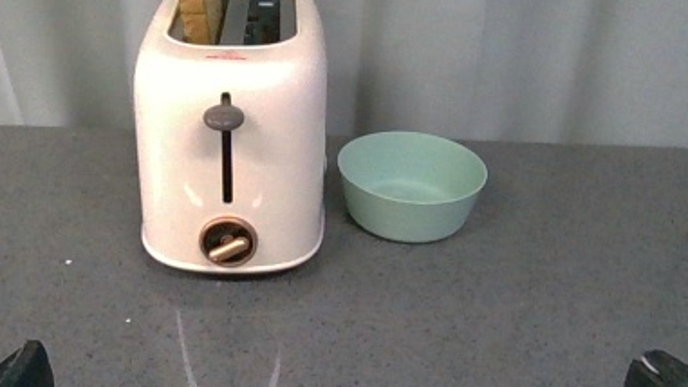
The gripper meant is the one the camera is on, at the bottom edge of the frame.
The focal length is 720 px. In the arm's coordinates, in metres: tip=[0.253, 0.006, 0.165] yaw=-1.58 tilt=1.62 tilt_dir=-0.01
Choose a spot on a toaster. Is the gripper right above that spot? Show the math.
Toaster: pixel (230, 131)
Where the gripper would land: below the picture
Error right in the picture: about -0.028 m
Error up in the picture: about 0.320 m
Picture right, in the arm's axes = (cos(yaw), sin(yaw)) = (cos(-1.58), sin(-1.58)) = (-0.009, -1.000)
Picture up, in the arm's axes = (-sin(yaw), cos(yaw)) = (1.000, -0.009)
Move = error right * picture right + error up * picture up = -0.028 * (-0.009, -1.000) + 0.320 * (1.000, -0.009) = (0.320, 0.025) m
Goal = tip + move = (0.253, 0.006) + (0.320, 0.025) = (0.573, 0.031) m
Distance to move = sqrt(0.320^2 + 0.025^2) = 0.321 m
Lined up (within 0.02 m)? 0.321 >= 0.02, so no
